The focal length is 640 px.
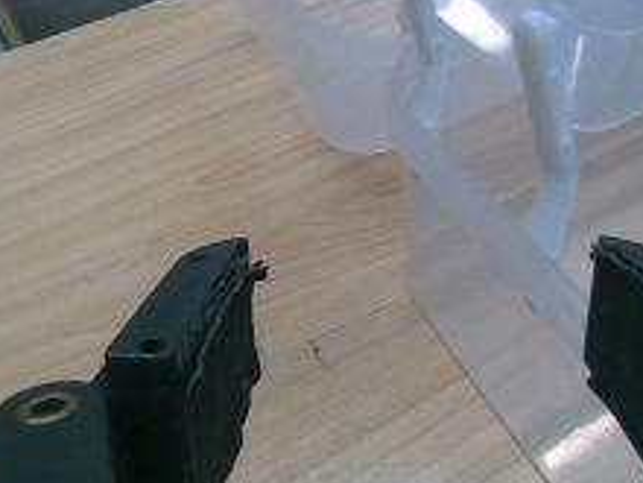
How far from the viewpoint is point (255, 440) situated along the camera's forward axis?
0.793 ft

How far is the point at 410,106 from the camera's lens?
19.9cm

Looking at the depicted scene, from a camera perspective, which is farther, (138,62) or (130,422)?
(138,62)

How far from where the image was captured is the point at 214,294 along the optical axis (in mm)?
86

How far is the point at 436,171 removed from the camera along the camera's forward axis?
188 mm

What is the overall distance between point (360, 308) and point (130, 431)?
204 mm

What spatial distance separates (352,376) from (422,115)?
0.111 metres

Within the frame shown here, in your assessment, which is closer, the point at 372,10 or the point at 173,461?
the point at 173,461

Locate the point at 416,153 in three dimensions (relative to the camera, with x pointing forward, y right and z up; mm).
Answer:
(196, 30, 27)

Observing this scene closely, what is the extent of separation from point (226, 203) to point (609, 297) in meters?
0.247

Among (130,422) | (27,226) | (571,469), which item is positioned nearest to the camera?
(130,422)

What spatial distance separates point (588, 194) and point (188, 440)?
10.71 inches

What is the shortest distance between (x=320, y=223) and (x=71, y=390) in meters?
0.237

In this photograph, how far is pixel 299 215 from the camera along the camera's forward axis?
1.016 feet

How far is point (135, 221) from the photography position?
0.319 m

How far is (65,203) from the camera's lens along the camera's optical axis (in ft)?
1.088

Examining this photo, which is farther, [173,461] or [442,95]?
[442,95]

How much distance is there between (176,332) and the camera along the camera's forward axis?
0.246 ft

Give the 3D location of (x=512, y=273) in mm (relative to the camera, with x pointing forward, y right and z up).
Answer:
(167, 51, -9)

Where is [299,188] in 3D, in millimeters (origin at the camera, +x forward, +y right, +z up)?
(321, -11, 26)

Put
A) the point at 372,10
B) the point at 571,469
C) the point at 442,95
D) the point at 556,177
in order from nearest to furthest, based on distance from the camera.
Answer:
the point at 556,177 → the point at 442,95 → the point at 571,469 → the point at 372,10

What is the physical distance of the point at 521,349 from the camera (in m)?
0.251

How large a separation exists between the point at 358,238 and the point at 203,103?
0.136 meters
